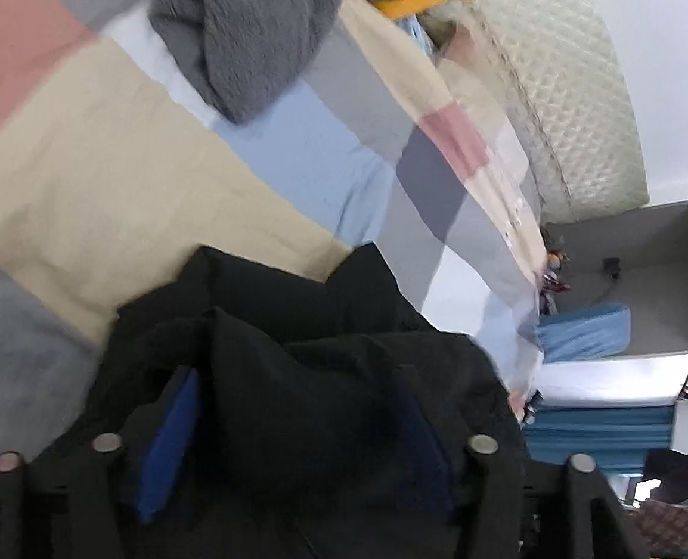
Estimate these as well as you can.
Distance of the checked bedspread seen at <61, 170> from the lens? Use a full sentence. In this image, the depth of the checked bedspread seen at <61, 170> is roughly 8.6 in.
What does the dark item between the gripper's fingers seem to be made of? It seems to be made of soft black fabric.
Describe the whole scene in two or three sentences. A bed with a patchwork of beige, blue, grey, white and reddish checks fills most of the view, with a crumpled black cloth item at the gripper and a grey cloth item farther up. A padded cream panel stands along the edge of the bed. Blue fabric and some small, unclear objects can be seen off to the right.
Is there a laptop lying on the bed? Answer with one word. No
